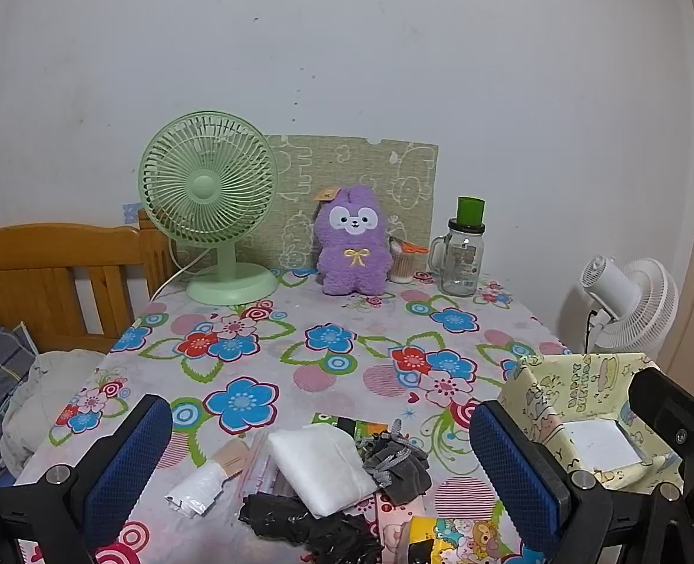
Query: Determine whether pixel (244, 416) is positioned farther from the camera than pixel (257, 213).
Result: No
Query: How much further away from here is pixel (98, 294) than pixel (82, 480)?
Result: Pixel (98, 294) sits deeper in the scene than pixel (82, 480), by 0.672 m.
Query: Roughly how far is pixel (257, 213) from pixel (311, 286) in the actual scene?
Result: The distance from pixel (257, 213) to pixel (311, 286) is 0.207 m.
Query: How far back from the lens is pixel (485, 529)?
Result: The estimated depth of pixel (485, 529) from the camera is 0.213 m.
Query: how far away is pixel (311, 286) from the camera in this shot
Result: The range from the camera to pixel (311, 286) is 0.704 m.
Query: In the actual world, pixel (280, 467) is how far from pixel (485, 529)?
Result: Pixel (280, 467) and pixel (485, 529) are 0.163 m apart.
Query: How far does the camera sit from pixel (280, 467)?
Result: The distance between the lens and pixel (280, 467) is 0.220 m.
